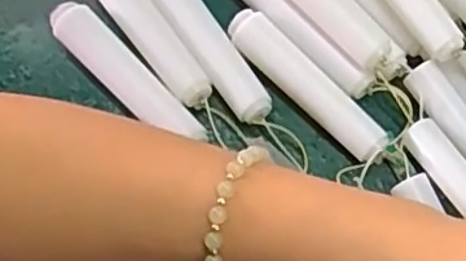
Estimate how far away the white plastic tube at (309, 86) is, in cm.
32.7
